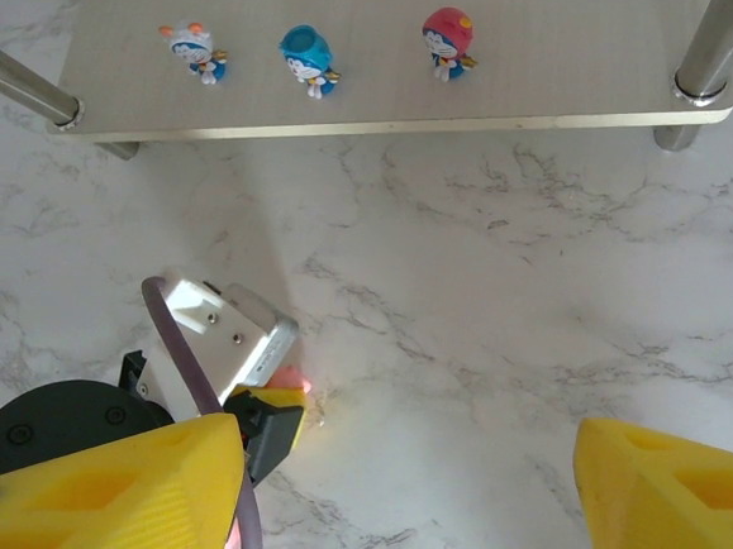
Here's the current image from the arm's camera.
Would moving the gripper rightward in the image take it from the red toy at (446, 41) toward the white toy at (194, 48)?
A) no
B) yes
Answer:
A
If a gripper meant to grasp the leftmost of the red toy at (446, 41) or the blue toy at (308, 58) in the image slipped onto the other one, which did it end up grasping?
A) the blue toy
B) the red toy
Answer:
B
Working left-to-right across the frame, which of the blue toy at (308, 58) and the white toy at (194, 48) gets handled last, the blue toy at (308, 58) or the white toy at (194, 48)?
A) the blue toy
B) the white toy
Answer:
A
